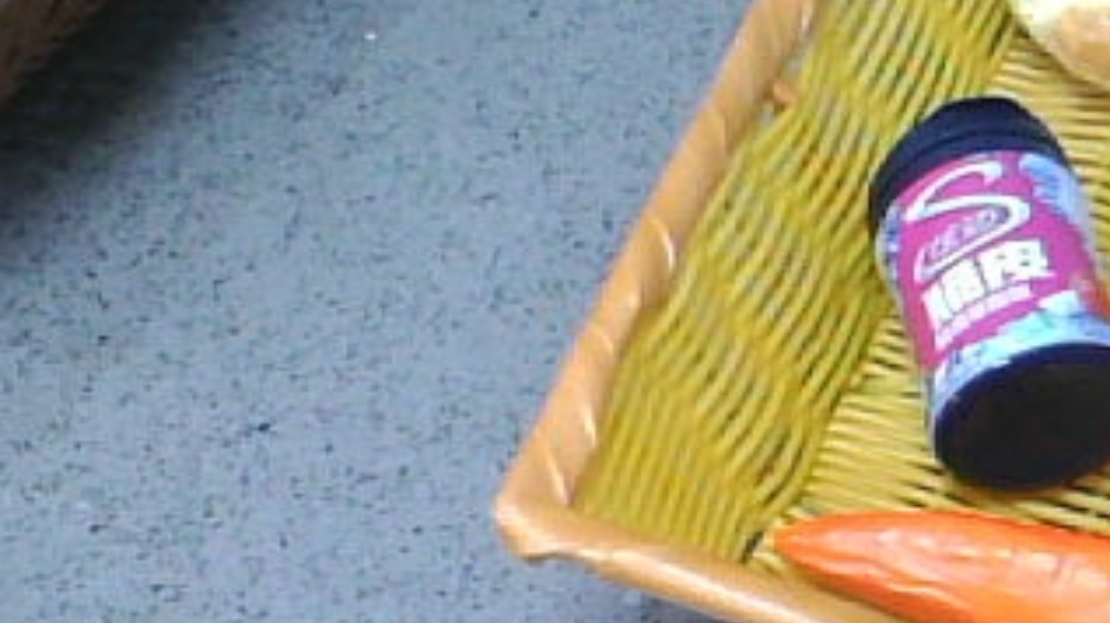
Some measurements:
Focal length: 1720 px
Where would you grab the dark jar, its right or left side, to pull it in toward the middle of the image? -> left
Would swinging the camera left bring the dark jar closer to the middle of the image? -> no
